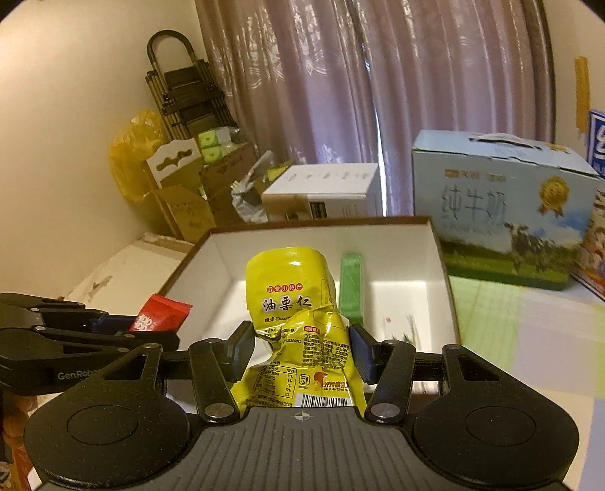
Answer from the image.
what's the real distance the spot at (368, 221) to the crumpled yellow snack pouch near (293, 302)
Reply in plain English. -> The distance from the spot at (368, 221) to the crumpled yellow snack pouch near (293, 302) is 10.4 inches.
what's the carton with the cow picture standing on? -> a pastel checked tablecloth
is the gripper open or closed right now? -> partly open, fingers around a pouch
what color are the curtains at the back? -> light purple
